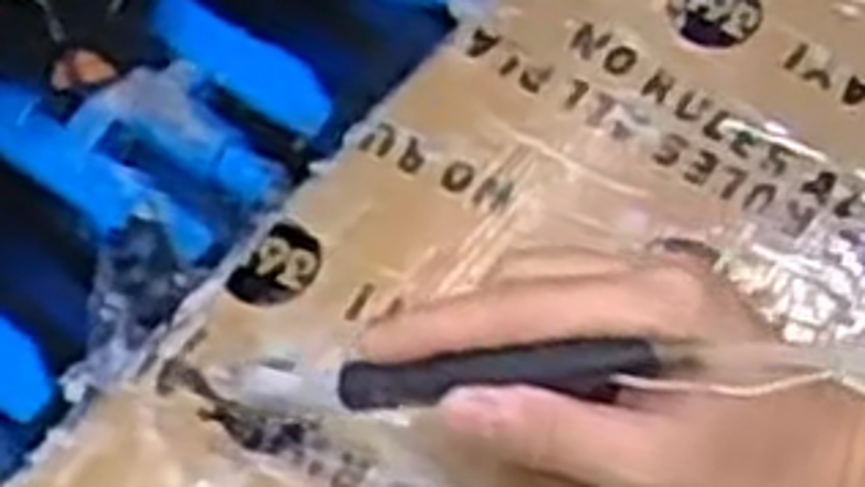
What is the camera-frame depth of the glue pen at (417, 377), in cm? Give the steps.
Edge pixels: (212, 395), (685, 359)
Physical size across the line of sight ~ 14.0 cm
Apparent size = sqrt((685 - 212)**2 + (395 - 359)**2) = 474 px
Focal length ~ 1940 px
Depth = focal length * physical size / apparent size = 1940 * 14.0 / 474 = 57.3 cm
